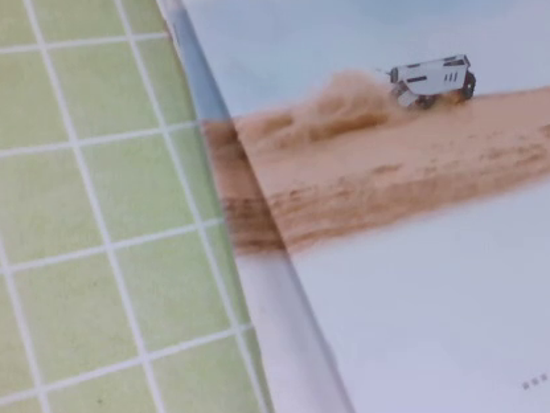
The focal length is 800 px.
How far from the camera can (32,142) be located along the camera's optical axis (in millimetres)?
320

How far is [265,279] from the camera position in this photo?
32.2cm

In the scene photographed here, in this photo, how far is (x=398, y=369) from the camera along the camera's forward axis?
0.321 meters

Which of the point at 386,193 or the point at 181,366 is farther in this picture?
the point at 386,193

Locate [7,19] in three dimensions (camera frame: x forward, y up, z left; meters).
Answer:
(0.339, 0.078, 0.111)

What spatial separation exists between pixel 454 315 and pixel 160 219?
0.130 m

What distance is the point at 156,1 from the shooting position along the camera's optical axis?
36.8 cm

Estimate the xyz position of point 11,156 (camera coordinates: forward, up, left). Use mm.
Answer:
(315, 19, 102)

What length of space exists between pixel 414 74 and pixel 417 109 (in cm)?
2.0

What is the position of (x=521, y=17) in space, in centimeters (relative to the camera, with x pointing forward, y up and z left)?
(41.9, 10.0, -13.0)

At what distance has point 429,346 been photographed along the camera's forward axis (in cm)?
32.9

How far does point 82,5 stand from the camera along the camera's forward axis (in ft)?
1.160

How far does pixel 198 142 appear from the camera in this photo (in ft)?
1.129

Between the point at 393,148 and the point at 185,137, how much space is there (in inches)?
3.69

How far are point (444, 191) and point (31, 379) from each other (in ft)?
0.628

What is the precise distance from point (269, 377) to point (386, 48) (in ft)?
0.560

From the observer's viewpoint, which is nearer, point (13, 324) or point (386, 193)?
point (13, 324)

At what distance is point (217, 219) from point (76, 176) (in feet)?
0.192

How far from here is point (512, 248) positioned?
1.183 ft

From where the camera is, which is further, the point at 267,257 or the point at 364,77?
the point at 364,77

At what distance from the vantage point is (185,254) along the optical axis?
1.053ft
